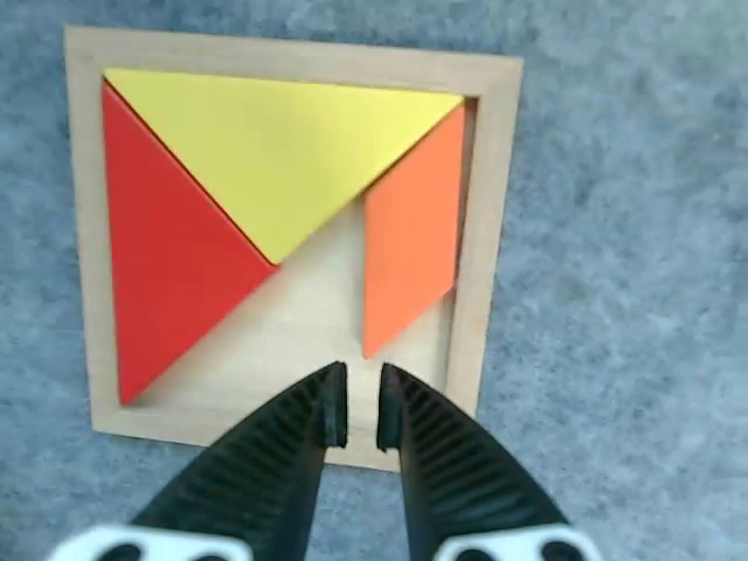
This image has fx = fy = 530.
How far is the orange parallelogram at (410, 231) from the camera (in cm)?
14.5
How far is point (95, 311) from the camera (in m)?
0.158
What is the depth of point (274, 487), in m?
0.087
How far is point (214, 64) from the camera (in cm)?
13.9
